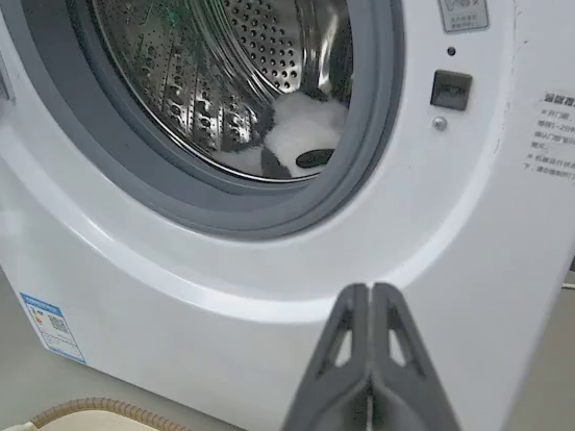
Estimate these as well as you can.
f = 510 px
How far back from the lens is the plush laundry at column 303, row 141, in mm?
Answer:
Approx. 592 mm
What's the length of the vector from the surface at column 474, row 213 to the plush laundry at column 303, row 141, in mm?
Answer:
Approx. 286 mm
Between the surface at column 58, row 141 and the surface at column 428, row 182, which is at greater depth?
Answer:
The surface at column 58, row 141
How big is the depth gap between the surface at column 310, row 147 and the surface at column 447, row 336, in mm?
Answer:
Approx. 186 mm
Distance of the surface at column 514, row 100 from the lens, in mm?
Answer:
Approx. 299 mm
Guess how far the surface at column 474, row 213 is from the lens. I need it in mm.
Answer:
Approx. 339 mm
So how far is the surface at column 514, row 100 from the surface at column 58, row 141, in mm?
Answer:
Approx. 432 mm
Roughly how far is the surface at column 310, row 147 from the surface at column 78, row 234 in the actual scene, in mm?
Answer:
Approx. 264 mm
